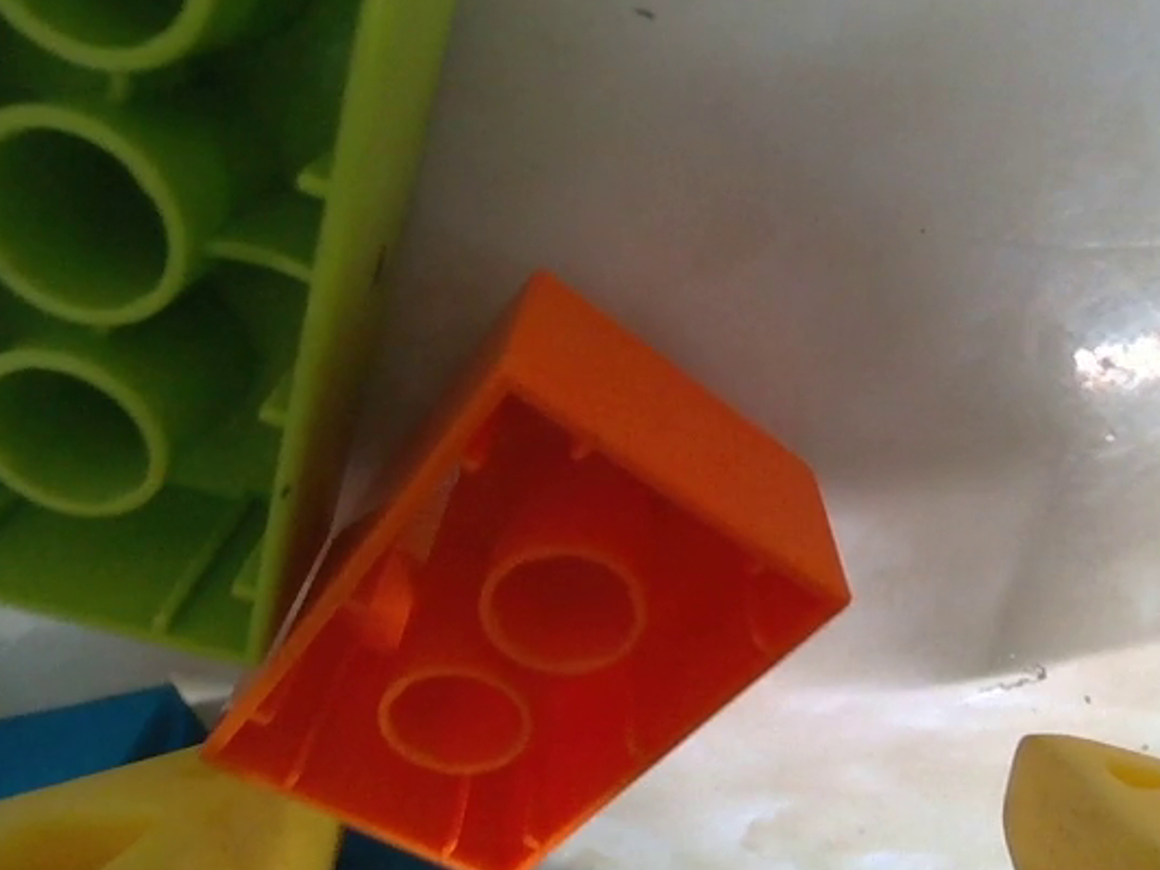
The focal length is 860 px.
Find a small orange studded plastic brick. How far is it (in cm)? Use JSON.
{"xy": [535, 624], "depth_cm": 7.0}
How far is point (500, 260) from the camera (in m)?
0.07
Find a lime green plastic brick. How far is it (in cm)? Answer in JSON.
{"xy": [210, 92], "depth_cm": 6.2}
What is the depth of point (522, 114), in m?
0.07
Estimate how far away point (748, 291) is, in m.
0.08
